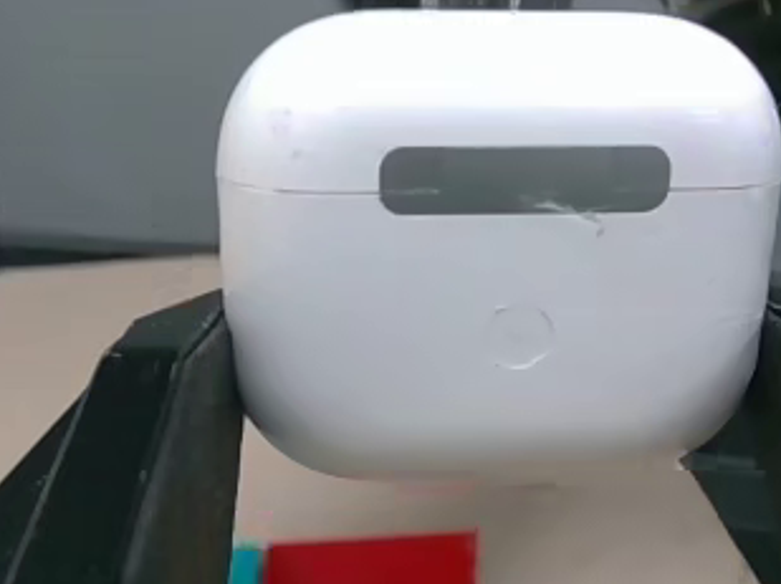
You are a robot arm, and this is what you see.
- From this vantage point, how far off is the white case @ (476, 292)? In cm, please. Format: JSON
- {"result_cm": 8.5}
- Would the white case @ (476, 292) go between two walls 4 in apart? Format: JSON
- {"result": true}
